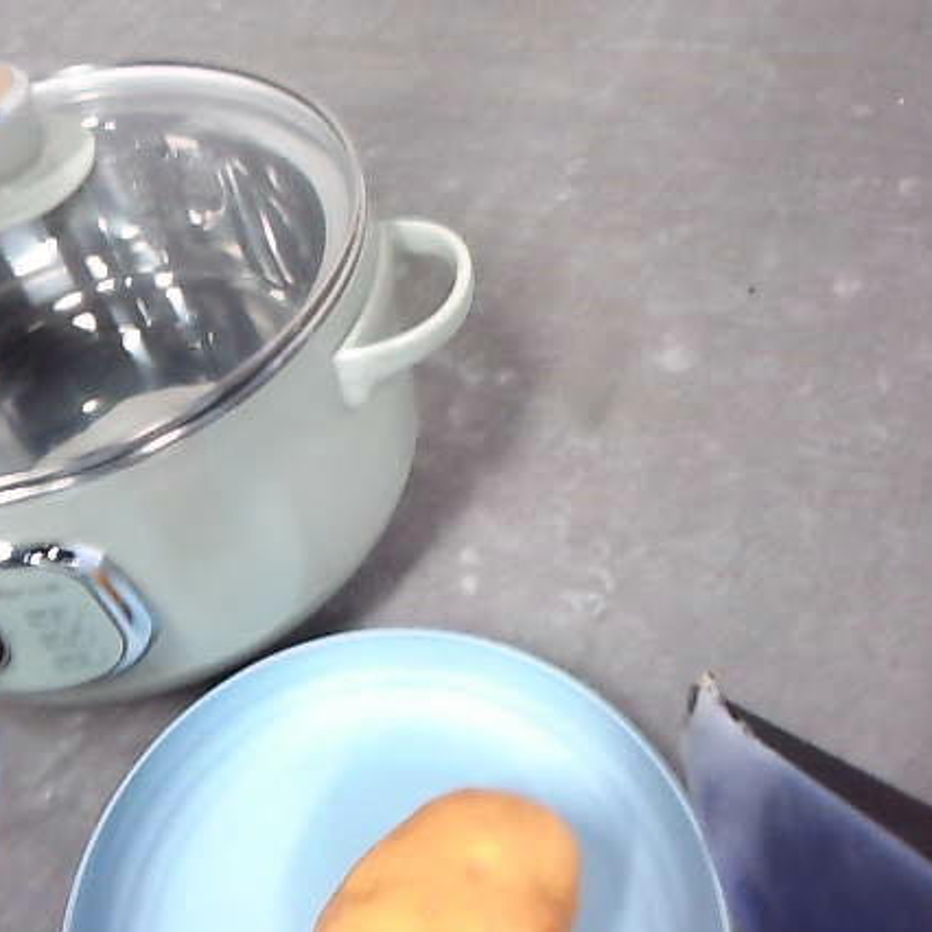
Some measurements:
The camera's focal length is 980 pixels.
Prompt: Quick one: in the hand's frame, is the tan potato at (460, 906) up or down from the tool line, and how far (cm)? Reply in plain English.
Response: For the arm to point straight at the tan potato at (460, 906), its up/down shift in the gripper frame is 11.7 centimeters down.

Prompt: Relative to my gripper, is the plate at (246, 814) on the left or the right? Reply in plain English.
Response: The plate at (246, 814) lies to the gripper's left.

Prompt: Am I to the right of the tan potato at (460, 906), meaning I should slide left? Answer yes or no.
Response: no

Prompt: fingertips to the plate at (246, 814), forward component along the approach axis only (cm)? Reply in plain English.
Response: Looking down the gripper's axis, the fingertips are behind the plate at (246, 814) by 17.0 centimeters.

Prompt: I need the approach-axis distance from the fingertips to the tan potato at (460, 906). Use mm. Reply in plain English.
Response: Counting only the direction the gripper points, the tan potato at (460, 906) is ahead of the jaw tips by 91 millimeters.

